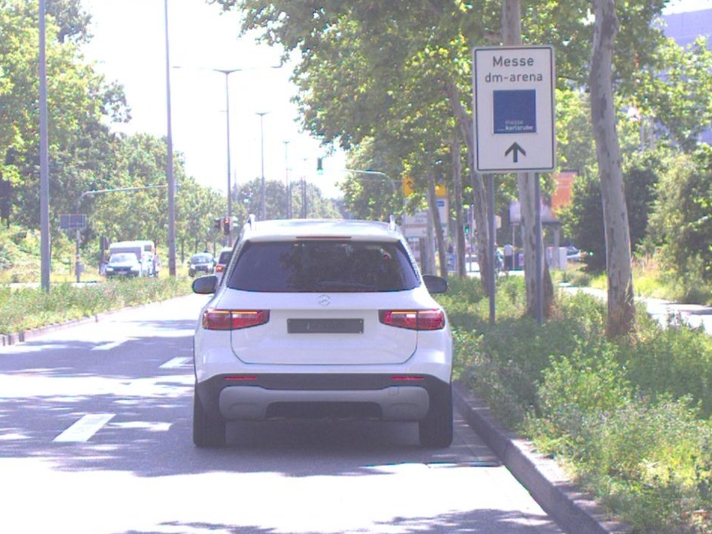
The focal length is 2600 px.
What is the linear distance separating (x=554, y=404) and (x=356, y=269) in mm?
1978

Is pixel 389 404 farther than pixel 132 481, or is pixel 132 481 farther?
pixel 389 404

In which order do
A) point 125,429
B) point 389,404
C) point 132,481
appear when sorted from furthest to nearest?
1. point 125,429
2. point 389,404
3. point 132,481

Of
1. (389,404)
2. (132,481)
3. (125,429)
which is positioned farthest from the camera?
(125,429)

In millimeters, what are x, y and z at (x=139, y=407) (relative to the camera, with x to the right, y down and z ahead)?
(-1875, 1212, 22489)

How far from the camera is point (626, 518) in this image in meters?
12.4

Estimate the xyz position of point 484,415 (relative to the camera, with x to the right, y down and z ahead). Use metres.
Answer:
(1.06, 1.22, 21.57)

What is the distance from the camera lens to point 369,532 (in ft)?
43.2

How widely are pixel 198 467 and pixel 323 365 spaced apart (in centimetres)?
123

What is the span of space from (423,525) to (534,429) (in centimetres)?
436

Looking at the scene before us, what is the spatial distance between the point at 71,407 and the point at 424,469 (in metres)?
6.75

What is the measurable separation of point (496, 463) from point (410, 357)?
0.90 meters

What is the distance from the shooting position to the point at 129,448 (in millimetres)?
18076

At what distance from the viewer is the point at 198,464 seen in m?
16.9

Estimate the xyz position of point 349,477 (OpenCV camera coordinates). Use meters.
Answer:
(-0.04, 1.28, 15.90)

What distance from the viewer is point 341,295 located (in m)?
17.3

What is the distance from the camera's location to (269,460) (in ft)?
56.1

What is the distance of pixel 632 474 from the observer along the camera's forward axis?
14095mm

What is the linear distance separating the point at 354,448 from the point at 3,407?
5.07m

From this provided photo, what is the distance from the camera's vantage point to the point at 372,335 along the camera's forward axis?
17334 millimetres

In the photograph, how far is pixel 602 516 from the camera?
41.5 feet

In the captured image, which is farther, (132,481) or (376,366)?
(376,366)

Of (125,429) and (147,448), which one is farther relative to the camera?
(125,429)
